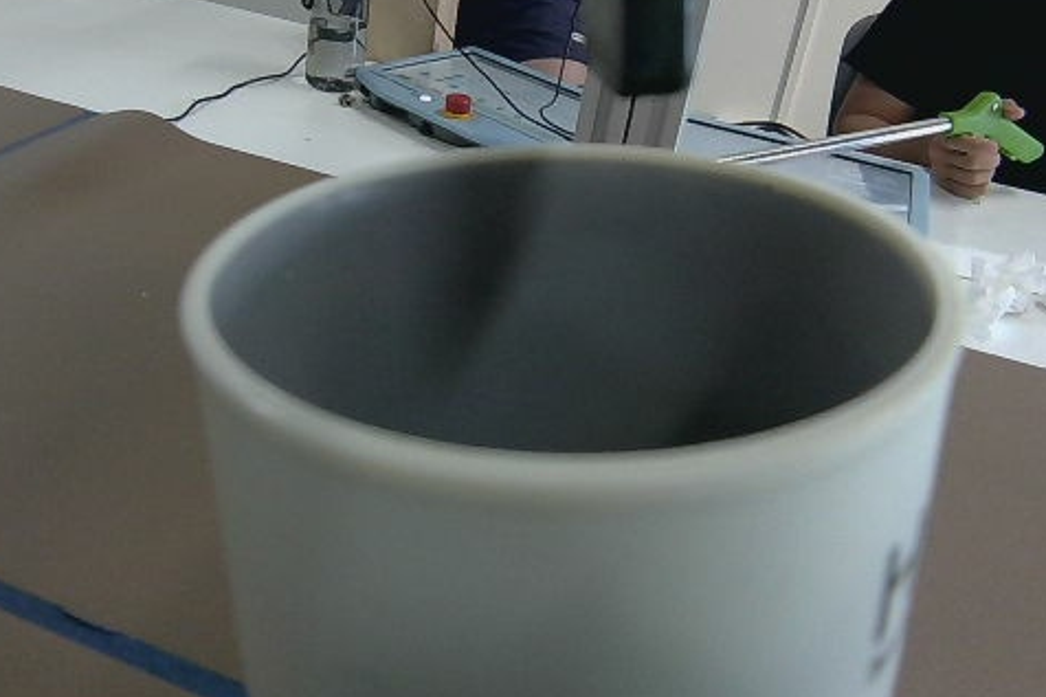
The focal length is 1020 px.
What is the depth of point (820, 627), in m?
0.092
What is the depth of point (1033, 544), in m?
0.455
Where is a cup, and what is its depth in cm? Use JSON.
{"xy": [574, 539], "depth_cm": 8.1}
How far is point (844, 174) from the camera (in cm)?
107.6
